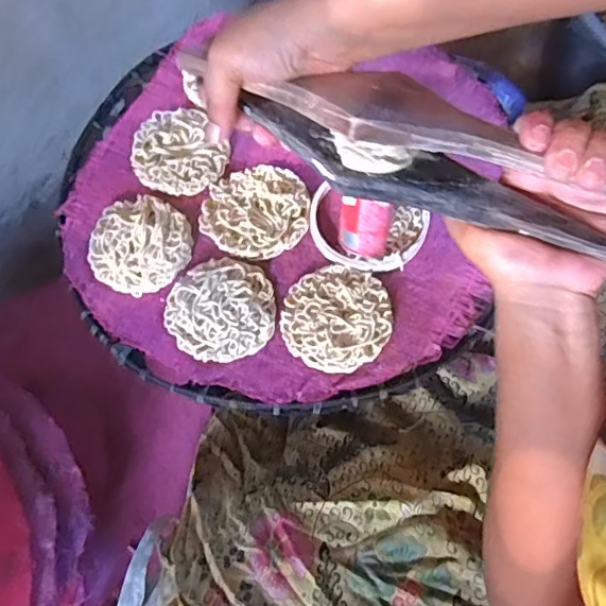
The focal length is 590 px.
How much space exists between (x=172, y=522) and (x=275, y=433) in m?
0.147

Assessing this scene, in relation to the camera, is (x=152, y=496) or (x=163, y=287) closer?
(x=163, y=287)

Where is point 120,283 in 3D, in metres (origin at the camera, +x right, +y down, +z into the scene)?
(-0.131, -0.014, 0.430)

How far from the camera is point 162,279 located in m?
0.429

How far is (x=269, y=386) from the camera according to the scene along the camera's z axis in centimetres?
39.9

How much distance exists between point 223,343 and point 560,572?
0.244 metres

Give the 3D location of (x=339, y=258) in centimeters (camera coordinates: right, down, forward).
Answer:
(2.6, -3.2, 42.6)

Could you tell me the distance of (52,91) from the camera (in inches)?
24.09

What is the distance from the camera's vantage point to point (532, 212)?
0.327 meters

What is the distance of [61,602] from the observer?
0.491 metres

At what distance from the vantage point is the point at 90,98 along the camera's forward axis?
64.4cm

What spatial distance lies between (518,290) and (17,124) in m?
0.521

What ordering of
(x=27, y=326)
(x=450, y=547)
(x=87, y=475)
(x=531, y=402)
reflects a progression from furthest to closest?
(x=27, y=326)
(x=87, y=475)
(x=450, y=547)
(x=531, y=402)

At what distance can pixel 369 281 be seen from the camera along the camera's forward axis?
1.377 ft

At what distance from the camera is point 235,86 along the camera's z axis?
358mm

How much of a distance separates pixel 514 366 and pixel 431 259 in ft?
0.428

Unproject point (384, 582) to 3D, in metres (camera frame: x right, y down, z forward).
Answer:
(0.050, 0.171, 0.352)

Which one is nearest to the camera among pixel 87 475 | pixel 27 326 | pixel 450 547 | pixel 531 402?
pixel 531 402

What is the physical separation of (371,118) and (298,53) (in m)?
0.061

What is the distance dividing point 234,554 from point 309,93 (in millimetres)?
289

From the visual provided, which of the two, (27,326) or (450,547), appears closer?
(450,547)

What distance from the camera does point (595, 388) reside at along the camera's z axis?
1.028 ft

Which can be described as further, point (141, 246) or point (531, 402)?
point (141, 246)
